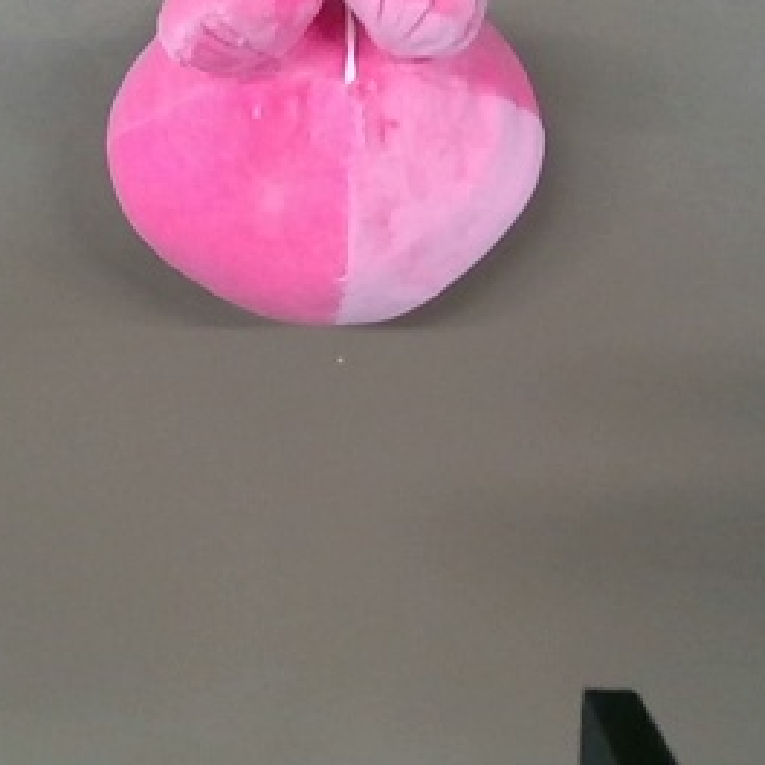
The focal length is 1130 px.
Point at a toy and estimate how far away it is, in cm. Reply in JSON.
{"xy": [325, 128], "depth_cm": 41.8}
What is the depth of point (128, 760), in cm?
62.6
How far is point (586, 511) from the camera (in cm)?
59.7
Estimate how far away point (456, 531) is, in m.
0.599
